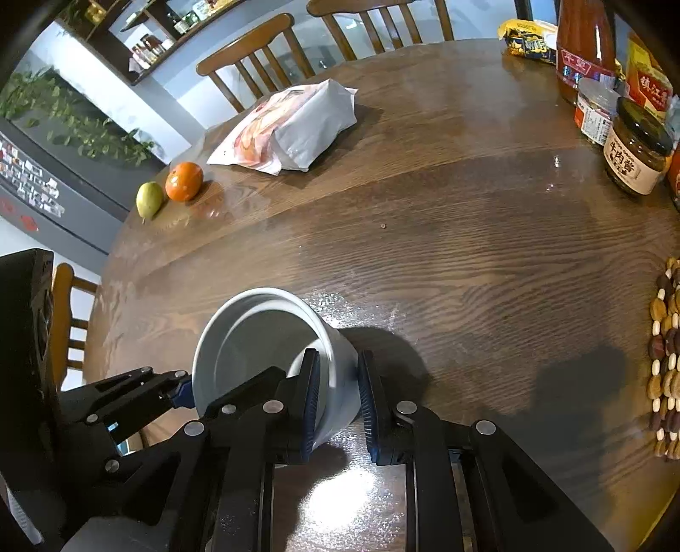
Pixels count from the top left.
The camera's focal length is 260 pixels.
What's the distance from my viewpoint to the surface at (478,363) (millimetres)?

127 mm or so.

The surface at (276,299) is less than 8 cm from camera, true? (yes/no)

no

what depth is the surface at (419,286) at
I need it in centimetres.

It's roughly 15.8 cm from the lens.

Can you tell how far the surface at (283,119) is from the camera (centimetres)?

Its depth is about 18.8 cm.

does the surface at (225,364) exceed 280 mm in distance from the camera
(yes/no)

no

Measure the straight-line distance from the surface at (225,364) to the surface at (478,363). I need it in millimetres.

Roughly 143 mm.

